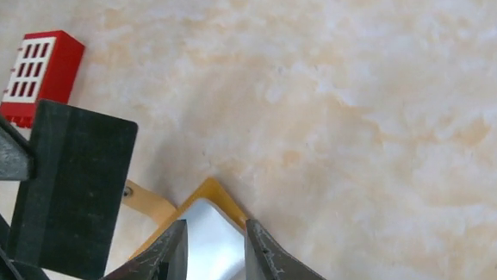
> Going from the top of the image toward the bottom, which do you get to later: the small red block at 41,65 or the held card at 71,191?
The held card
> Turned upside down, would this picture show the small red block at 41,65 on the gripper's left?
No
> In a re-render with exponential distance fog, which would show stronger contrast, the held card at 71,191 or the small red block at 41,65?
The held card
> Is it true that the held card at 71,191 is closer to the camera than the small red block at 41,65?
Yes
> Does the held card at 71,191 come before or after the image centre in a right-to-left scan?
After
> Which edge of the image, left or right, is the small red block at 41,65 closer to than the gripper is?
Left
